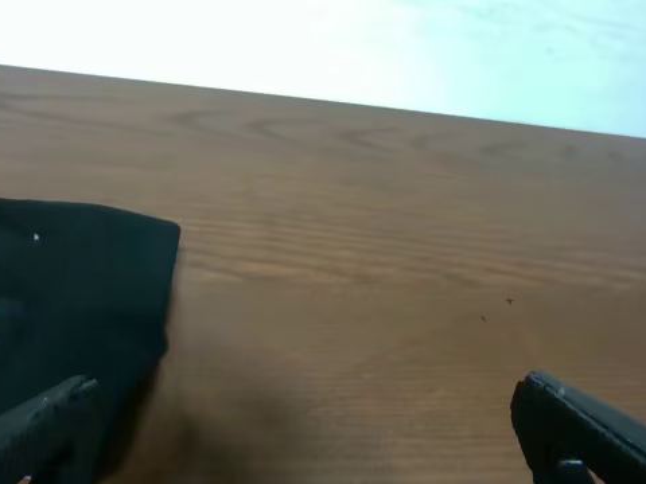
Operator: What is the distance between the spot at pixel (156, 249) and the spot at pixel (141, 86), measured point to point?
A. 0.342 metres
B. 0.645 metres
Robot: A.
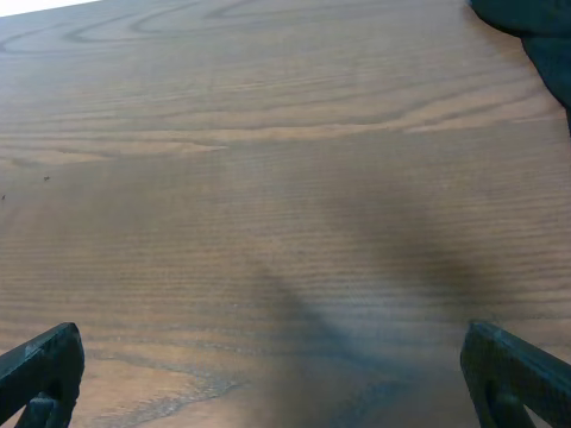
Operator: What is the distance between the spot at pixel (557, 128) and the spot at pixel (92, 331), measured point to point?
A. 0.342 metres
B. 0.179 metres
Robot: A.
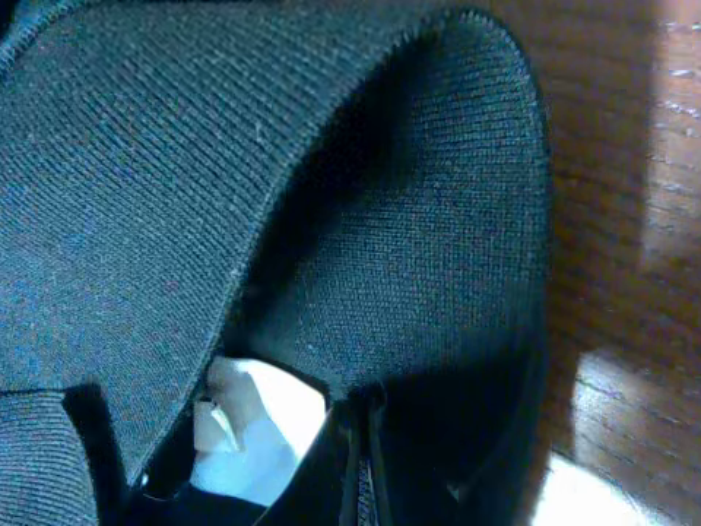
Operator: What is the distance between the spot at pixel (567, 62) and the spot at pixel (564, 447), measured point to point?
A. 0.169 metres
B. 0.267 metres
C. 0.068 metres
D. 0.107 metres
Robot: C.
